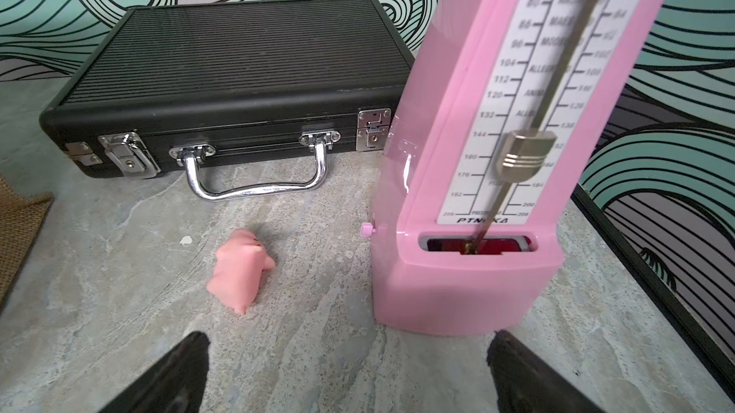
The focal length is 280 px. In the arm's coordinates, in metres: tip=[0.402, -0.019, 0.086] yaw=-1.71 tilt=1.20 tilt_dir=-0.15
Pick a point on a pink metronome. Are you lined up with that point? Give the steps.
Pink metronome: at (547, 11)
Where the gripper would land if lowered vertically: (337, 392)
Error right in the picture ≈ 0.061 m
Error up in the picture ≈ 0.071 m
Picture right, in the arm's axes = (cos(yaw), sin(yaw)) = (cos(-1.71), sin(-1.71)) = (-0.139, -0.990)
Picture up, in the arm's axes = (-sin(yaw), cos(yaw)) = (0.990, -0.139)
Move = error right · picture right + error up · picture up = 0.061 · (-0.139, -0.990) + 0.071 · (0.990, -0.139) = (0.062, -0.070) m
Target = tip + move = (0.402, -0.019) + (0.062, -0.070) = (0.464, -0.089) m
Distance to move = √(0.062² + (-0.070)²) = 0.094 m
Lined up (within 0.02 m)? 0.094 ≥ 0.02, so no
